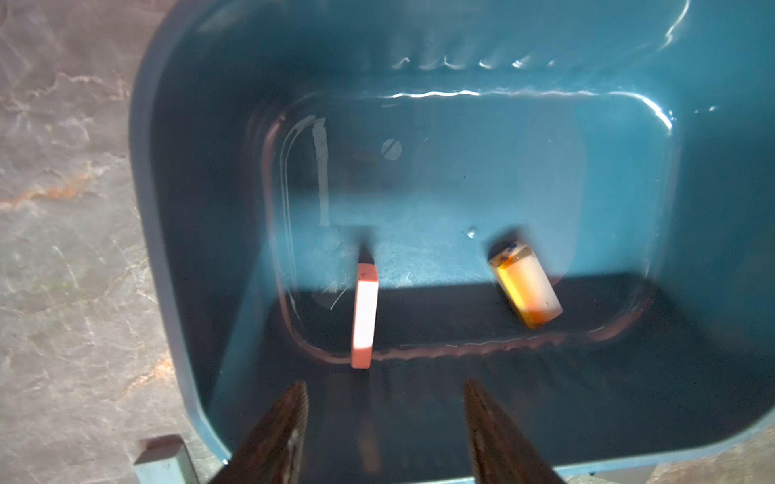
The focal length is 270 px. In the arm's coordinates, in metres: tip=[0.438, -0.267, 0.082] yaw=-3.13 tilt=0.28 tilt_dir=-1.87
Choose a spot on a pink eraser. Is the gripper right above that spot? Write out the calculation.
Pink eraser: pixel (367, 288)
Going straight down, the gripper lands at: (377, 332)
Error right in the picture ≈ -0.005 m
Error up in the picture ≈ 0.022 m
Picture right, in the arm's axes = (cos(yaw), sin(yaw)) = (cos(-3.13), sin(-3.13)) = (-1.000, -0.012)
Picture up, in the arm's axes = (-sin(yaw), cos(yaw)) = (0.012, -1.000)
Move = error right * picture right + error up * picture up = -0.005 * (-1.000, -0.012) + 0.022 * (0.012, -1.000) = (0.005, -0.022) m
New position = tip + move = (0.438, -0.267) + (0.005, -0.022) = (0.443, -0.289) m
Length of the move = sqrt(0.005^2 + (-0.022)^2) = 0.023 m
Lined up (within 0.02 m)? 0.023 >= 0.02, so no
